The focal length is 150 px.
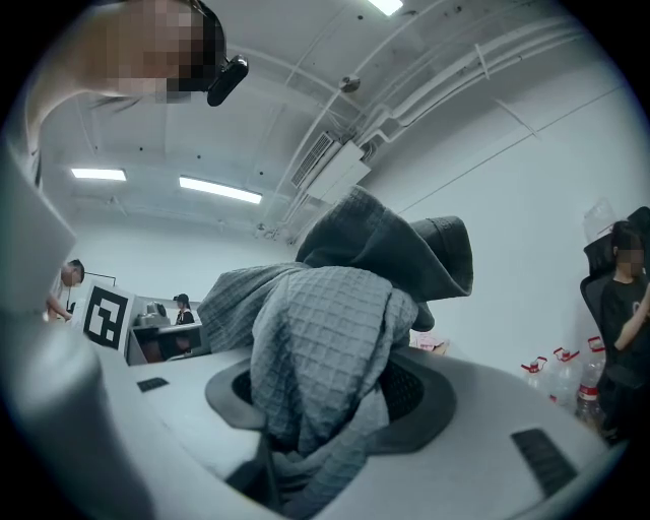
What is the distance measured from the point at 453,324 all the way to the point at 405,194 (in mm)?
1515

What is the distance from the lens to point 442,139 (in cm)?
125.6

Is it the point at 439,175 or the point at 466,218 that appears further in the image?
the point at 439,175

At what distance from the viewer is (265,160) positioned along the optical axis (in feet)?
7.239

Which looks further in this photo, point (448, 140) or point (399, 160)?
point (399, 160)

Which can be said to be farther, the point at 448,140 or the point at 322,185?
the point at 322,185

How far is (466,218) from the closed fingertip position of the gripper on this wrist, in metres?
1.697

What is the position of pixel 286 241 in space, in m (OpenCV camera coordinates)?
(-1.068, -0.538, 4.048)

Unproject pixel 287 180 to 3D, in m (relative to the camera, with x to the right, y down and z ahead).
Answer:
(-0.698, -1.466, 2.549)

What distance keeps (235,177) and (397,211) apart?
277.0cm

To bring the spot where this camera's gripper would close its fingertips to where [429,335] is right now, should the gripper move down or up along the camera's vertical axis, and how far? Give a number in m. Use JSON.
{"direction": "down", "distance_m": 0.558}

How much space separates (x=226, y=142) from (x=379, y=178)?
2402 millimetres

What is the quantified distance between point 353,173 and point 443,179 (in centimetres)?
115.2

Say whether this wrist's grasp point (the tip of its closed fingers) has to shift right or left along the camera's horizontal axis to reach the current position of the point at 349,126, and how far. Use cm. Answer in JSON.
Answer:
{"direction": "right", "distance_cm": 30.8}

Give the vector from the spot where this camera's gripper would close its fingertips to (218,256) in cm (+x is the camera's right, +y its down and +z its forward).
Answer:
(-231.8, -15.4, 281.7)

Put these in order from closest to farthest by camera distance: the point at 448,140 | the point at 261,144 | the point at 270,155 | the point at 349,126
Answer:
1. the point at 448,140
2. the point at 349,126
3. the point at 261,144
4. the point at 270,155

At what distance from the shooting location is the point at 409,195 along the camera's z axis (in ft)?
5.327

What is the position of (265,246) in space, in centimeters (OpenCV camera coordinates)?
(-151.3, -36.9, 365.5)

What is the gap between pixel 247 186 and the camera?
254.2cm

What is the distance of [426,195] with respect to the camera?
4.774 feet

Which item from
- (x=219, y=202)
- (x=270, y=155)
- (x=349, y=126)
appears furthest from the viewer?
(x=219, y=202)

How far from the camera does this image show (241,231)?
339.6 cm

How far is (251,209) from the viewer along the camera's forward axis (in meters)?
2.989

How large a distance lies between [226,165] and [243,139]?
22.30 inches

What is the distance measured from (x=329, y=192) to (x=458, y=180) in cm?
173.6

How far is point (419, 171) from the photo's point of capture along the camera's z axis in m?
1.517

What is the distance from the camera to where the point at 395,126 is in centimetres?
150.1
